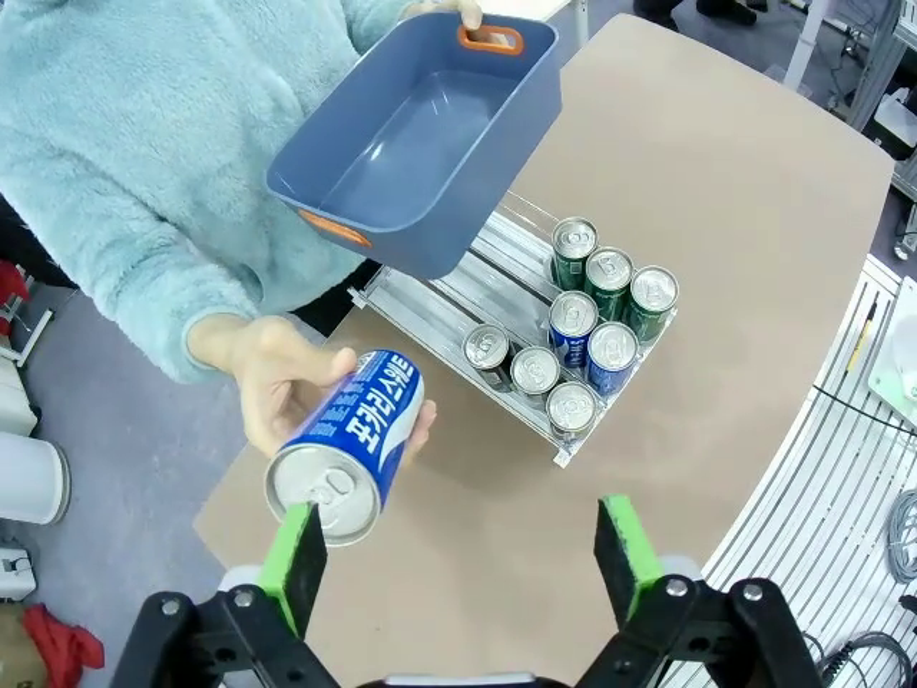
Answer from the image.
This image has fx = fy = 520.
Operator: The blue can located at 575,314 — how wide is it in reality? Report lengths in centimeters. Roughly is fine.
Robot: around 4 cm
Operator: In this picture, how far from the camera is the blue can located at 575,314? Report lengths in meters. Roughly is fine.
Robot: around 0.52 m
